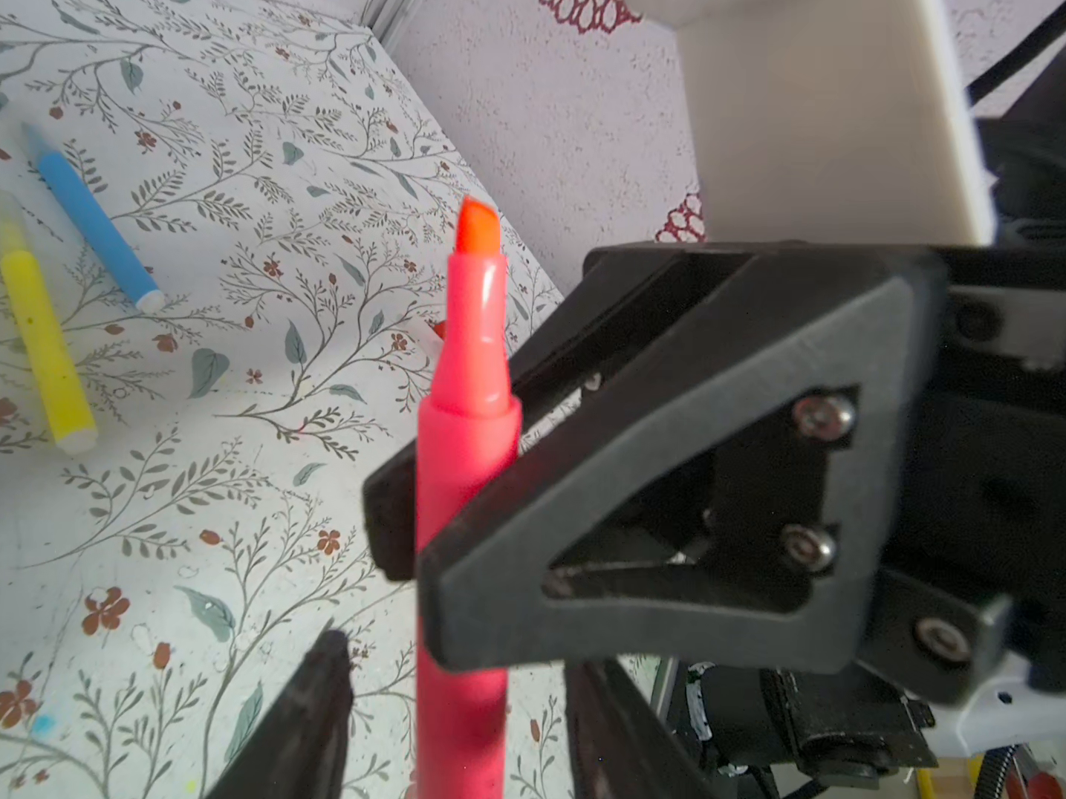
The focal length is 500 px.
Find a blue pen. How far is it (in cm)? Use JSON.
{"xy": [77, 200], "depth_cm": 27.5}
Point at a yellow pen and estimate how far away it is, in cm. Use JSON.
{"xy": [62, 396], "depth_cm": 22.4}
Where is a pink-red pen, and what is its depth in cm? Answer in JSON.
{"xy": [469, 417], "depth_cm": 7.3}
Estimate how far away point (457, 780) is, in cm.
8.1
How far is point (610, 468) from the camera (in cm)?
6.6
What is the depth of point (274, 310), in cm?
33.8
